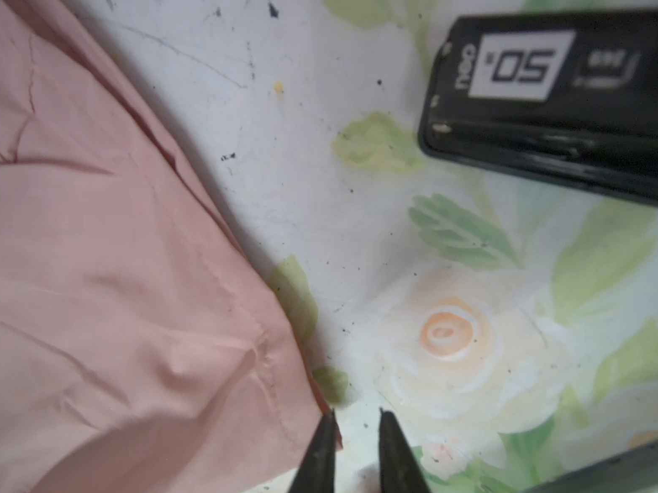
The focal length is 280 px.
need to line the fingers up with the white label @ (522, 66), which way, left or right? right
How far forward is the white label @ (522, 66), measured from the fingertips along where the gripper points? 1.9 cm
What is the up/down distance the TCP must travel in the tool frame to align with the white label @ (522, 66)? 9.7 cm up
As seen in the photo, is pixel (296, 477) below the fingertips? yes
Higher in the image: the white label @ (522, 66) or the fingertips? the white label @ (522, 66)
